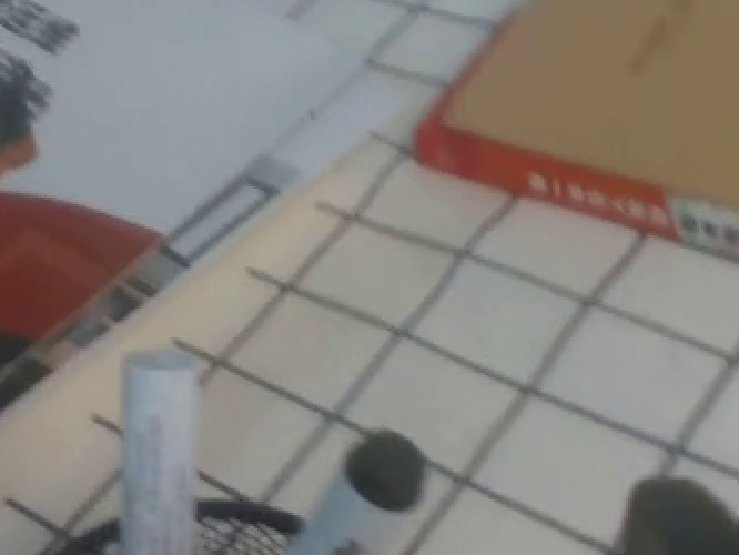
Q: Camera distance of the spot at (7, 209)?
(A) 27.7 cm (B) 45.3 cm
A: (B) 45.3 cm
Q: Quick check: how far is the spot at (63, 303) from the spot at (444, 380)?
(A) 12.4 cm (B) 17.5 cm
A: (A) 12.4 cm
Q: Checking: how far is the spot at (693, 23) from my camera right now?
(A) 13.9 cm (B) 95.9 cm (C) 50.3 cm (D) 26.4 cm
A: (C) 50.3 cm
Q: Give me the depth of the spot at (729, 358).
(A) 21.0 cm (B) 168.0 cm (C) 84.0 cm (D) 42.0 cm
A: (D) 42.0 cm
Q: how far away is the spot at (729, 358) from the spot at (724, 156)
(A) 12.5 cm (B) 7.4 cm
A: (B) 7.4 cm
